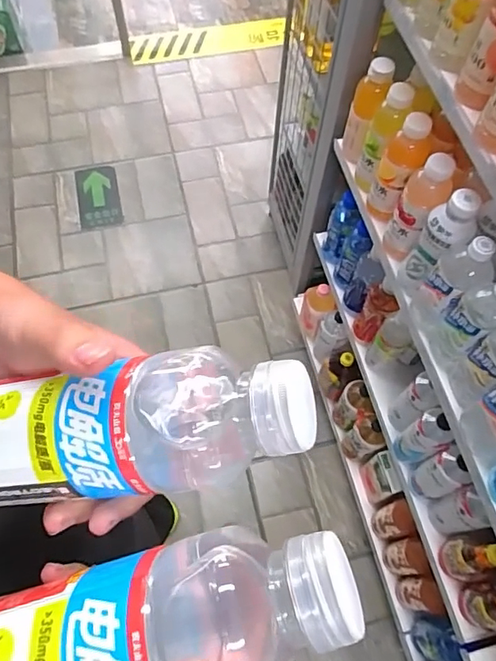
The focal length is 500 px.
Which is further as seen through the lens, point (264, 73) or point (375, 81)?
point (264, 73)

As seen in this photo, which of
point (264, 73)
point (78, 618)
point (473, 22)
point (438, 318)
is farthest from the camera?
point (264, 73)

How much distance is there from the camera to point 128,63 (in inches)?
85.07

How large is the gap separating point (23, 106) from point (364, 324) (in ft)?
5.630

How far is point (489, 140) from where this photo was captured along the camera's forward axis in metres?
0.610

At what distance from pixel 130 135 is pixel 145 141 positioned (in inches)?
2.59

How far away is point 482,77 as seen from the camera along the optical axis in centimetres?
61.2

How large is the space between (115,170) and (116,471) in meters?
1.842

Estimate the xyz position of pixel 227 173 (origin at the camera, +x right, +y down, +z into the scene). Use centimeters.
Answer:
(-7.7, -59.9, 190.4)

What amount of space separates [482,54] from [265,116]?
4.904 feet

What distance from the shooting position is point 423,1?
26.90 inches

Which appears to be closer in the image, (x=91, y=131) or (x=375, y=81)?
(x=375, y=81)

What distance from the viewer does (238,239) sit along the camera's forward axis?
177.8cm

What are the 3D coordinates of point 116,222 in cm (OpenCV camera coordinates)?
(-46.7, -38.5, 178.0)

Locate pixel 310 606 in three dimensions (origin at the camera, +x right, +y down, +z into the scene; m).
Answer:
(0.023, 0.102, 0.185)

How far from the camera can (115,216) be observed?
70.48 inches

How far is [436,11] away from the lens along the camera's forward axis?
671mm

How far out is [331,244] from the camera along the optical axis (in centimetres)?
118.3

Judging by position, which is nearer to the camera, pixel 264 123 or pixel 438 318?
pixel 438 318

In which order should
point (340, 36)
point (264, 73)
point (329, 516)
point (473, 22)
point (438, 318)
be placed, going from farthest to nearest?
point (264, 73)
point (329, 516)
point (340, 36)
point (438, 318)
point (473, 22)

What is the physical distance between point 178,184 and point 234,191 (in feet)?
0.679

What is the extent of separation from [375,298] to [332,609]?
2.826 ft

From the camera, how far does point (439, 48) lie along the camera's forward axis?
672 millimetres
